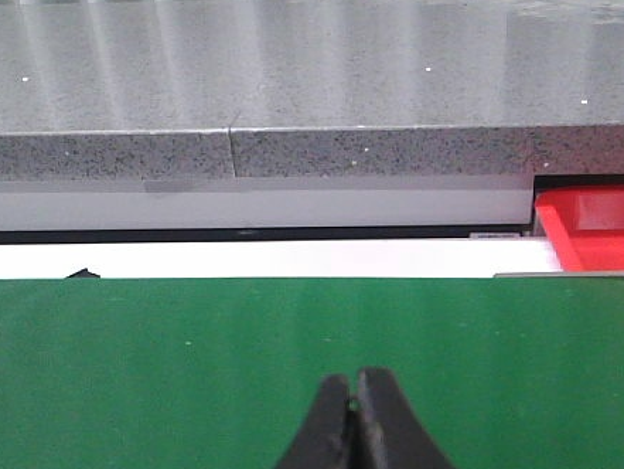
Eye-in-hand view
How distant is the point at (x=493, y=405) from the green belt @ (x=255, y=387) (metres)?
Looks like 0.097 m.
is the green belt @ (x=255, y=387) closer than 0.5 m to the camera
Yes.
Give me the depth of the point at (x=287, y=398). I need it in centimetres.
I'd estimate 28.3 cm.
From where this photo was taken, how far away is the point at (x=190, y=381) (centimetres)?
Around 29.7 cm.
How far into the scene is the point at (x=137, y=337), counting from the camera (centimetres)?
32.9 cm, roughly.
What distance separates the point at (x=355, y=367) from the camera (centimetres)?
Its depth is about 29.7 cm.
